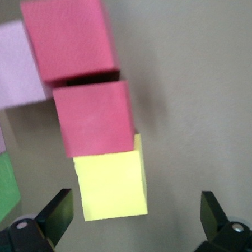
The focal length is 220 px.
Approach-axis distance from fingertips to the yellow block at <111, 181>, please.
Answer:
Around 27 millimeters
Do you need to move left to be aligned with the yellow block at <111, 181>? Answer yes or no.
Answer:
Yes
